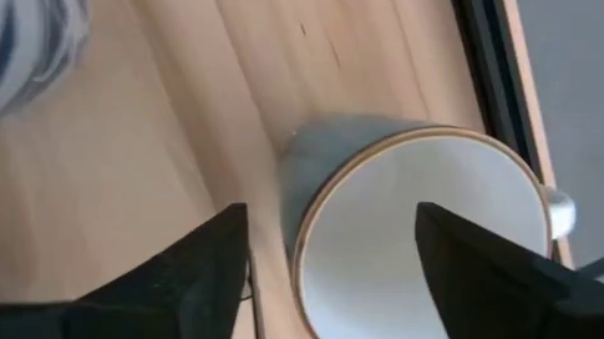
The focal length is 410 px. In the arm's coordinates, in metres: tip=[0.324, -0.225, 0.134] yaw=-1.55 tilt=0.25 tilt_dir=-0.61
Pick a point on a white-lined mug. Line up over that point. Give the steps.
White-lined mug: pixel (369, 165)
Where the gripper would land: (314, 187)
Gap right in the image ≈ 0.018 m
Gap up in the image ≈ 0.007 m
Image right, in the arm's axes = (cos(yaw), sin(yaw)) = (cos(-1.55), sin(-1.55)) = (0.021, -1.000)
Image up, in the arm's axes = (-sin(yaw), cos(yaw)) = (1.000, 0.021)
Move = gap right · image right + gap up · image up = 0.018 · (0.021, -1.000) + 0.007 · (1.000, 0.021) = (0.007, -0.018) m
Target = tip + move = (0.324, -0.225) + (0.007, -0.018) = (0.331, -0.243) m
Distance to move = √(0.007² + (-0.018)²) = 0.019 m
Lined up already (within 0.02 m)? 0.019 < 0.02, so yes
